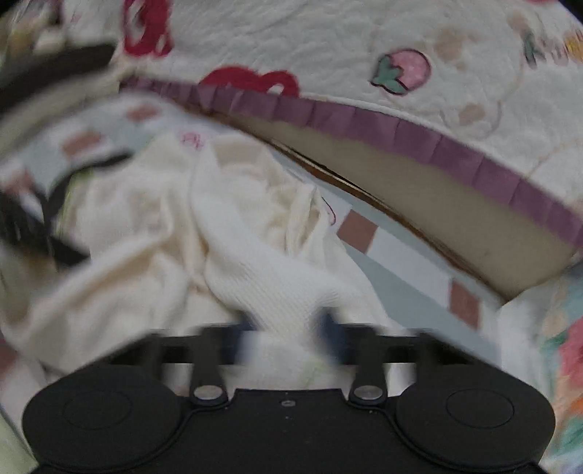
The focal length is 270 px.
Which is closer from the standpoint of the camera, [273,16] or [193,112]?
[273,16]

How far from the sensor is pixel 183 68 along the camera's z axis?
1.316 feet

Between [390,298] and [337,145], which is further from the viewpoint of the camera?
[337,145]

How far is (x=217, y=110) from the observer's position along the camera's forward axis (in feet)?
1.393

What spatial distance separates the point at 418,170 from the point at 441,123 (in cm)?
7.4

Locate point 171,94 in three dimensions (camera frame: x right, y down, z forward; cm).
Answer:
(-23.0, -31.2, 44.1)

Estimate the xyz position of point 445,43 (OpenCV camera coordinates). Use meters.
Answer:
(0.182, -0.242, 0.208)

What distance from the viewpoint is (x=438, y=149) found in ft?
0.954

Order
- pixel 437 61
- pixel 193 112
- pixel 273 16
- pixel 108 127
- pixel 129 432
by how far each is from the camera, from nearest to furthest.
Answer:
pixel 129 432 < pixel 437 61 < pixel 273 16 < pixel 108 127 < pixel 193 112

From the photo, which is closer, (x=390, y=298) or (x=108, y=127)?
(x=390, y=298)

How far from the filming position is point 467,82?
0.730 ft

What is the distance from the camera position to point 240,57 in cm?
34.4

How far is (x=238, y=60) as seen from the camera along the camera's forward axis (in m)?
0.350

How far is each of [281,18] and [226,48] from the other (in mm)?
112

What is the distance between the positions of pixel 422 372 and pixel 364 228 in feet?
1.046

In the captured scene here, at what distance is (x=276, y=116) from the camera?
1.268 feet

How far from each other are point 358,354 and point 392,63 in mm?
336

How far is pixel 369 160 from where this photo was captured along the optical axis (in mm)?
358

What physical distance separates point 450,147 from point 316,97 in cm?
19.1

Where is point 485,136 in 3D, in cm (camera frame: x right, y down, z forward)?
(23.9, -14.2, 24.7)

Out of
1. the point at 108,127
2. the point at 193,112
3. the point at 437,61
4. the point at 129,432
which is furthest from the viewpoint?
the point at 193,112

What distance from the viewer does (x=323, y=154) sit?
0.392 metres

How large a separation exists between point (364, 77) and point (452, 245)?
0.277m
